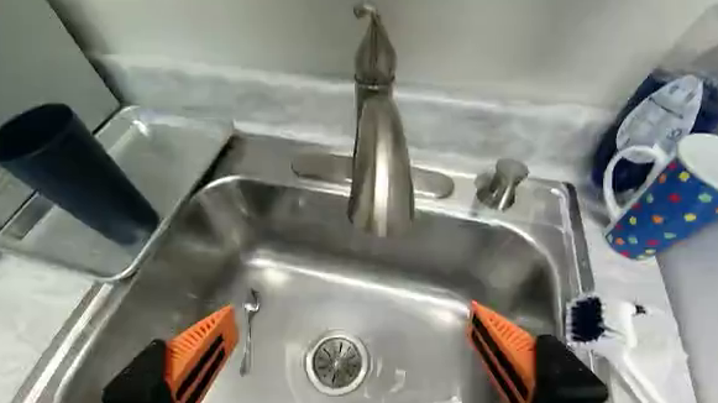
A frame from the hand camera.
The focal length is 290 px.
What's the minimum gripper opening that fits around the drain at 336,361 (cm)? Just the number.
10.9
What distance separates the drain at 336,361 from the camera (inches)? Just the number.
21.5
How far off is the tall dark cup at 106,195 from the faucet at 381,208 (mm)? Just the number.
343
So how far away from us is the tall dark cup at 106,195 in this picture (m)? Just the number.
0.350
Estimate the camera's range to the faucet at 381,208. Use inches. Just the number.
8.4
